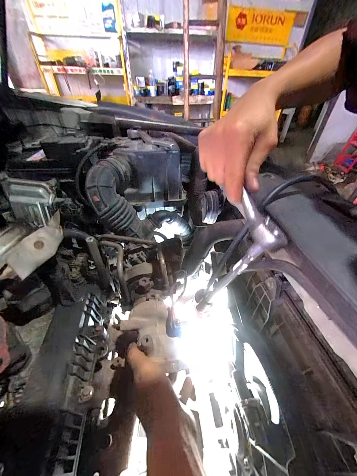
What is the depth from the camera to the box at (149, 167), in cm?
52.2
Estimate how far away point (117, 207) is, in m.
0.369
